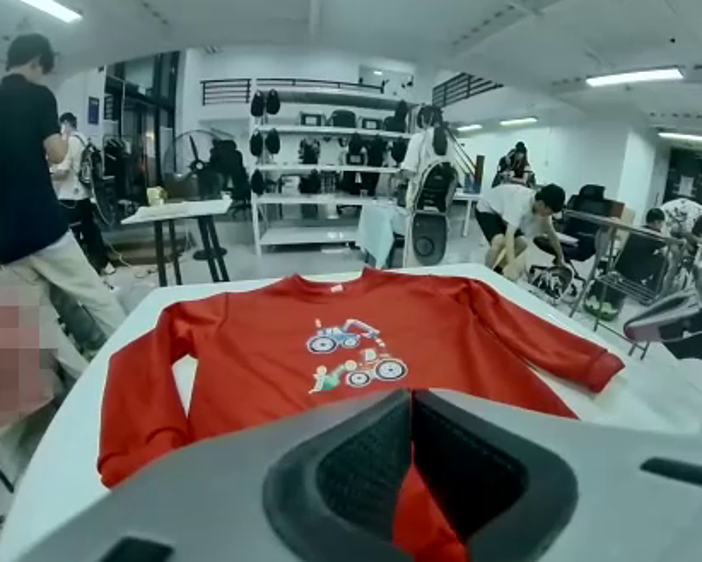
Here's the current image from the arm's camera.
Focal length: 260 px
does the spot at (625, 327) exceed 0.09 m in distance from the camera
Yes.

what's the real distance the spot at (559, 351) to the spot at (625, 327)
About 0.10 m.

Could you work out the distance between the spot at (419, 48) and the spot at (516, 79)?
About 1.68 m.

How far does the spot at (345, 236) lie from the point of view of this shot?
About 3.19 m.

